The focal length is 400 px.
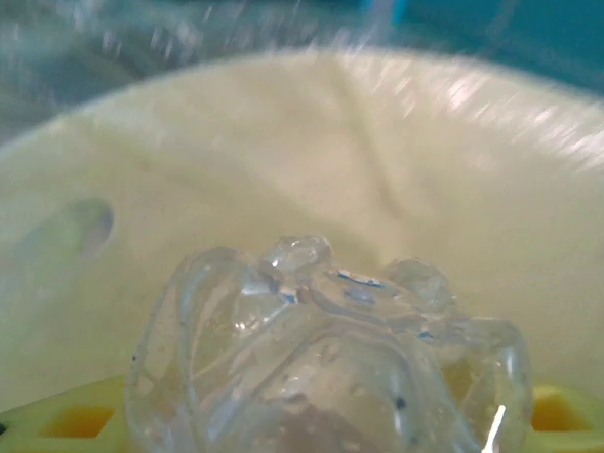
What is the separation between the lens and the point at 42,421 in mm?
62

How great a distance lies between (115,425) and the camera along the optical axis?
0.062 m

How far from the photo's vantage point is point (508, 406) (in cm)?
6.8

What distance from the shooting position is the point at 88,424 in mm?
63

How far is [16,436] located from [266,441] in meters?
0.037

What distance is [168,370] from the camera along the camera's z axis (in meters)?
0.072

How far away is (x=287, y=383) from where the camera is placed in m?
0.062

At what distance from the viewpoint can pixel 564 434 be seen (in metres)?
0.058

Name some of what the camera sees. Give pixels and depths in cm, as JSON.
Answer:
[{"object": "crushed bottle", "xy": [329, 369], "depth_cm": 6.2}]

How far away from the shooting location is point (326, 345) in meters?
0.065

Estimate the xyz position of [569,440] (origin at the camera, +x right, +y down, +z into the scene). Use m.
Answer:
(0.038, 0.031, 0.057)

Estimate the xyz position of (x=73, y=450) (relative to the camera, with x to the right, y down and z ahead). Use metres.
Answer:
(-0.032, 0.031, 0.055)
